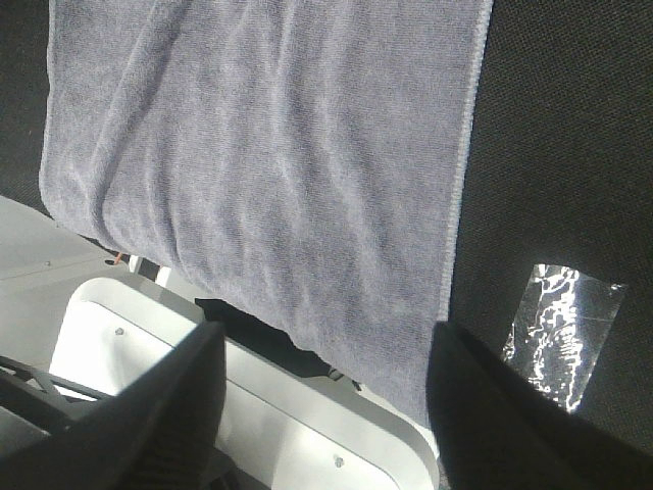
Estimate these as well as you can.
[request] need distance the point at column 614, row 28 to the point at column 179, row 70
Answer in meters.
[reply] The segment joining the point at column 614, row 28 and the point at column 179, row 70 has a length of 0.243m.
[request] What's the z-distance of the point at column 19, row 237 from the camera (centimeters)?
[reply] In this image, the depth of the point at column 19, row 237 is roughly 102.9cm.
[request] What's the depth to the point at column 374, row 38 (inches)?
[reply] The range from the camera to the point at column 374, row 38 is 11.2in.
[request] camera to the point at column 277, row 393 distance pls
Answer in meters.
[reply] In camera coordinates, the point at column 277, row 393 has a depth of 0.530m.
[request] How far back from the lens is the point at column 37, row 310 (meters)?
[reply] From the lens, the point at column 37, row 310 is about 0.936m away.
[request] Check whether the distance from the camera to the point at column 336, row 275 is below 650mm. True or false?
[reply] true
